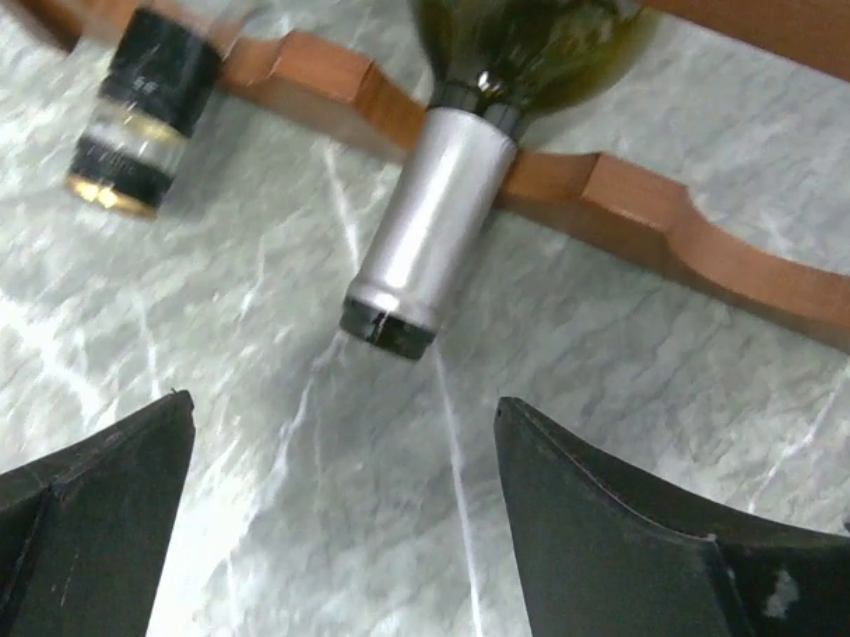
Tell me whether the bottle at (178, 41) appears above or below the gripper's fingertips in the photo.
Above.
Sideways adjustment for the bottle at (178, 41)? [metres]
0.049 meters left.
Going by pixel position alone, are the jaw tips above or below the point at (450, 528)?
Above.
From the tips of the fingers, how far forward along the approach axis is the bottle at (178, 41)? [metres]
About 0.095 meters.
